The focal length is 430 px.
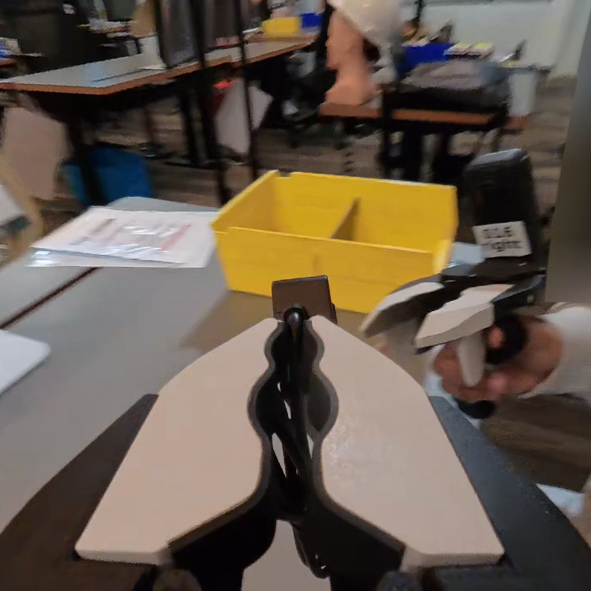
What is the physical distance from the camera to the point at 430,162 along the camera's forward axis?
198.4 centimetres

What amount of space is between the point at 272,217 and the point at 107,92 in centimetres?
185.8

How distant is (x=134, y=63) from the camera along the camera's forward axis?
9.315 feet

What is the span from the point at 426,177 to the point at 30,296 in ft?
5.89

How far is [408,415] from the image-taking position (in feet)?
0.28

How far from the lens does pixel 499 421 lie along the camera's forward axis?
1256 mm

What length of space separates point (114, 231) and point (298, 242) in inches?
17.24

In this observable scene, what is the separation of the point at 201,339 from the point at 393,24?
1.58 meters

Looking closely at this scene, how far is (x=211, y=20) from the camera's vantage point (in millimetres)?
1355

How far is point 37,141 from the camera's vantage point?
2.56 metres

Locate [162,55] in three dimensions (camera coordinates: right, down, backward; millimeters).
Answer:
(-313, -552, -1114)

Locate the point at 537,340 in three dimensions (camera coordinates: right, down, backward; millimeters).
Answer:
(186, 38, -331)

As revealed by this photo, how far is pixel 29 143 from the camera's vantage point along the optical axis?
8.336 feet

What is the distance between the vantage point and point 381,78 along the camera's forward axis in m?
1.87

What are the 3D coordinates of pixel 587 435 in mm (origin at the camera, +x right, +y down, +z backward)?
(919, 449, -1313)

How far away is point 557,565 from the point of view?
5.7cm
